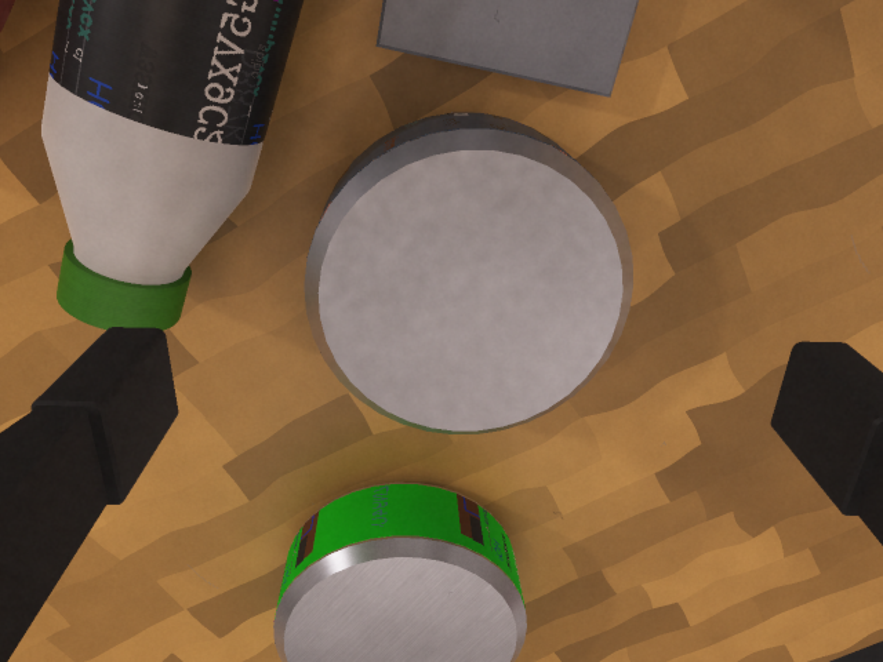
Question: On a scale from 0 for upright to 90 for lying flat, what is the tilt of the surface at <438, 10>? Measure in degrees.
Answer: roughly 90 deg

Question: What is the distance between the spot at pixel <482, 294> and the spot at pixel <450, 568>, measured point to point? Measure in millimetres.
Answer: roughly 93 mm

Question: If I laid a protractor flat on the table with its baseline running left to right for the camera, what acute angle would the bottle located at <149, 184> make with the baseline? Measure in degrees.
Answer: roughly 68 deg

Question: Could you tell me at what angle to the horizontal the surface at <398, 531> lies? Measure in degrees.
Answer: roughly 88 deg

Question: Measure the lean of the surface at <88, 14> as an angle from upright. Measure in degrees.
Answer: roughly 61 deg

